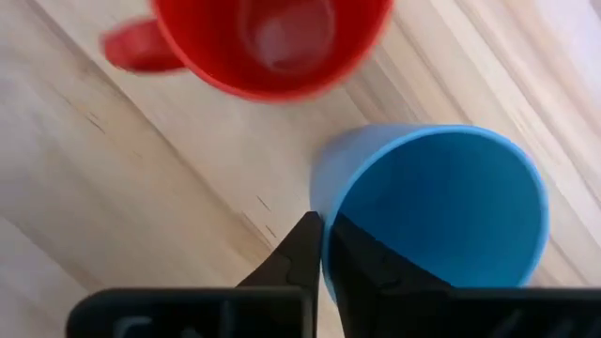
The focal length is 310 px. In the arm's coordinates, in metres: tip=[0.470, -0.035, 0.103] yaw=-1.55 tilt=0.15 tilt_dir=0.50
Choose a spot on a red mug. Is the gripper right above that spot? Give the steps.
Red mug: at (272, 50)
Where the gripper would land: (325, 165)
Error right in the image ~ -0.034 m
Error up in the image ~ 0.075 m
Image right, in the arm's axes = (cos(yaw), sin(yaw)) = (cos(-1.55), sin(-1.55)) = (0.021, -1.000)
Image up, in the arm's axes = (-sin(yaw), cos(yaw)) = (1.000, 0.021)
Move = error right * image right + error up * image up = -0.034 * (0.021, -1.000) + 0.075 * (1.000, 0.021) = (0.074, 0.036) m
New position = tip + move = (0.470, -0.035) + (0.074, 0.036) = (0.544, 0.001) m
Length of the move = sqrt(0.074**2 + 0.036**2) = 0.082 m
Lined up (within 0.02 m)? 0.082 >= 0.02, so no
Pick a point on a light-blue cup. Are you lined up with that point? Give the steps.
Light-blue cup: at (435, 186)
Where the gripper would land: (325, 165)
Error right in the image ~ 0.054 m
Error up in the image ~ 0.001 m
Image right, in the arm's axes = (cos(yaw), sin(yaw)) = (cos(-1.55), sin(-1.55)) = (0.021, -1.000)
Image up, in the arm's axes = (-sin(yaw), cos(yaw)) = (1.000, 0.021)
Move = error right * image right + error up * image up = 0.054 * (0.021, -1.000) + 0.001 * (1.000, 0.021) = (0.002, -0.054) m
New position = tip + move = (0.470, -0.035) + (0.002, -0.054) = (0.472, -0.089) m
Length of the move = sqrt(0.002**2 + (-0.054)**2) = 0.054 m
Lined up (within 0.02 m)? 0.054 >= 0.02, so no
